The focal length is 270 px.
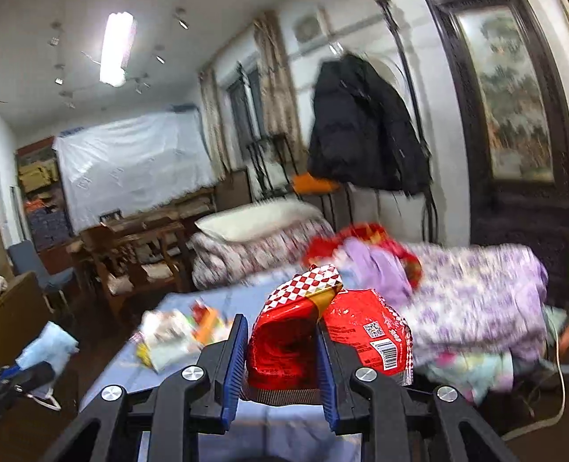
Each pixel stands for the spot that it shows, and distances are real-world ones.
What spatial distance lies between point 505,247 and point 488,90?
2.434ft

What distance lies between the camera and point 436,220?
4.527 feet

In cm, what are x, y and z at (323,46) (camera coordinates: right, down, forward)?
(29.7, -142.2, 173.0)

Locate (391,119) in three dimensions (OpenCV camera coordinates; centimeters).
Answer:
(49.6, -52.9, 114.0)

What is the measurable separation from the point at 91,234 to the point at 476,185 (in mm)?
1904

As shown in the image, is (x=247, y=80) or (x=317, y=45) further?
(x=247, y=80)

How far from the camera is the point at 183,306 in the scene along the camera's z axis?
736mm

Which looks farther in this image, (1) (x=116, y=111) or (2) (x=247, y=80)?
(1) (x=116, y=111)

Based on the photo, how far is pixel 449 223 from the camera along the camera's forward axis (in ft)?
4.75

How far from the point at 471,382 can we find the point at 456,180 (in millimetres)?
1212

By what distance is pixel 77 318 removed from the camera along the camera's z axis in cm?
194.4

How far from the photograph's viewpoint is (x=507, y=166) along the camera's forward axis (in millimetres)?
926

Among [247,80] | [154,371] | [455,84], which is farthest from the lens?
[247,80]

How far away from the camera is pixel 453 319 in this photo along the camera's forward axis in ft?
1.95

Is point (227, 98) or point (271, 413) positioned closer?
point (271, 413)

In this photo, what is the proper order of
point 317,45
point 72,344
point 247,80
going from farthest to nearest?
point 247,80 → point 317,45 → point 72,344

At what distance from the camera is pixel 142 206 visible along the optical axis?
305.9cm

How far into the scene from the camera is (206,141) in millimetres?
3476

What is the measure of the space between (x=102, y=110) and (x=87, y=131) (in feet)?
1.26

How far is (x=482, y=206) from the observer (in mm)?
1063

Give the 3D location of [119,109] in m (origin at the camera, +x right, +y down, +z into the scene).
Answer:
(-2.128, -1.643, 2.853)

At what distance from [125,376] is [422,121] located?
5.895ft

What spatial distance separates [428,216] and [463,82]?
29.72 inches
